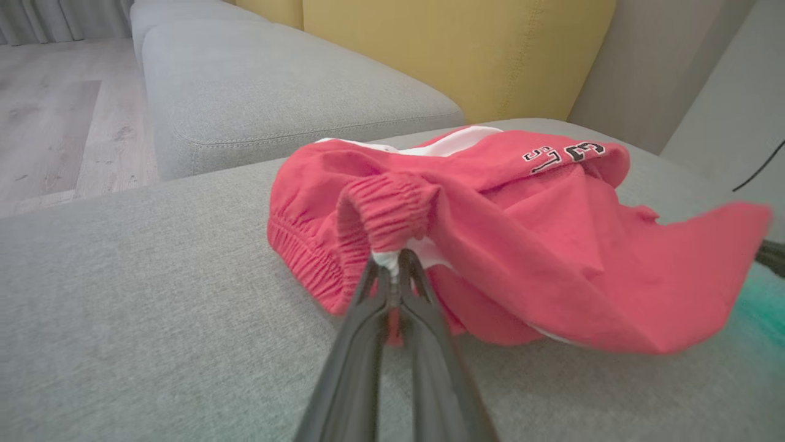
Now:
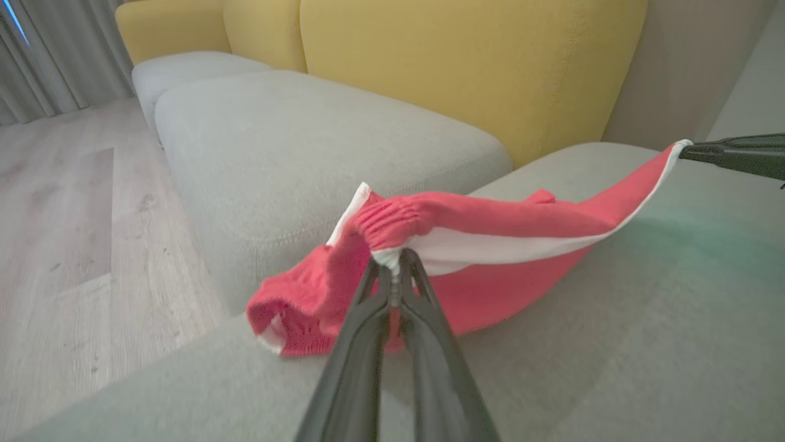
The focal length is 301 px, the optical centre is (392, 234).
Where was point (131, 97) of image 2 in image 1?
[128, 37]
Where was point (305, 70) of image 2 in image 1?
[301, 28]
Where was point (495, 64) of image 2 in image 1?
[465, 34]
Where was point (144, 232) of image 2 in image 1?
[115, 158]
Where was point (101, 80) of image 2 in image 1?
[100, 15]
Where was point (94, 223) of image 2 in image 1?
[67, 144]
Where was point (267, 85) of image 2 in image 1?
[255, 31]
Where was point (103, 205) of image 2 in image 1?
[80, 130]
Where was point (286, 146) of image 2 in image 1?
[250, 74]
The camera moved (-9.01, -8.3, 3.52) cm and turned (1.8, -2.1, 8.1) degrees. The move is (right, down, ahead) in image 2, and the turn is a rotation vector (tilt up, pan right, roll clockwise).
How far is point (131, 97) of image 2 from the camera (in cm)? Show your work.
In image 1: (128, 37)
Lens distortion: too large to triangulate
Depth ≈ 242.2 cm
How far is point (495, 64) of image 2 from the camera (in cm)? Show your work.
In image 1: (465, 34)
Lens distortion: small
Corrected for the turn = (465, 34) rotated by (-1.8, 2.1, -8.1) degrees = (447, 37)
Parallax in x = 447 - 495 = -48 px
Pixels from centre = 447 - 392 = 55 px
Depth = (focal length · move right - pixels from centre · move ahead) / parallax = (301 · (-9.01) - 55 · 3.52) / (-48) = (-2712.01 - 193.6) / (-48) = -2905.61 / (-48) = 60.5 cm
